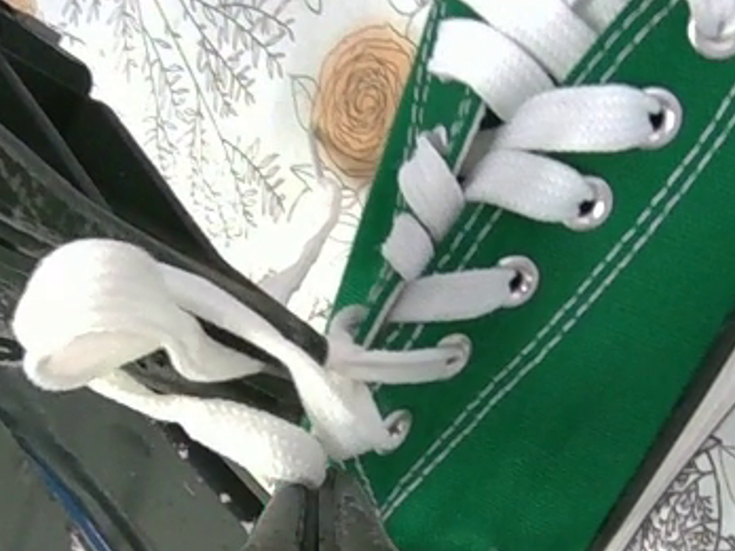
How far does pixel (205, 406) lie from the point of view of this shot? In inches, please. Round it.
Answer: Around 5 in.
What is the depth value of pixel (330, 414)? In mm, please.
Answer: Around 135 mm.
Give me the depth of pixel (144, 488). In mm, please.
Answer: Around 310 mm.
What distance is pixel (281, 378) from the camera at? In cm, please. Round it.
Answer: Around 14 cm.
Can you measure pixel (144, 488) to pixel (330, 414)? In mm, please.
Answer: Around 196 mm.
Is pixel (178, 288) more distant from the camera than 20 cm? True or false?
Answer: False.
